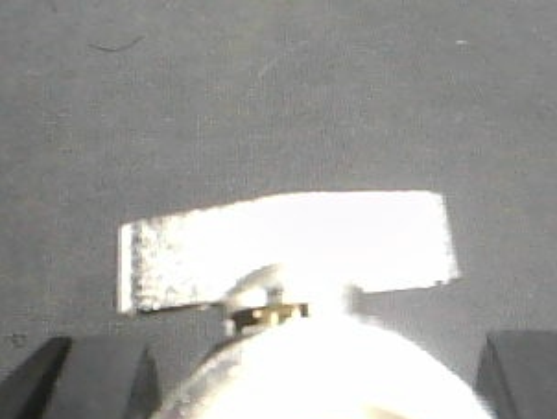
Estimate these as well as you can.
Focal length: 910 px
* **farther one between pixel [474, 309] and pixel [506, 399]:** Pixel [474, 309].
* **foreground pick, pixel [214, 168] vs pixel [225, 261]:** Pixel [225, 261].
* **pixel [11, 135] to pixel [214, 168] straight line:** 0.145 m.
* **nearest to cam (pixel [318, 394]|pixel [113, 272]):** Pixel [318, 394].
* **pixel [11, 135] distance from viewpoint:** 0.628 m.
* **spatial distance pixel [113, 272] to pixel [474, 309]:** 0.216 m.
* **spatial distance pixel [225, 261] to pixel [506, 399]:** 0.079 m.
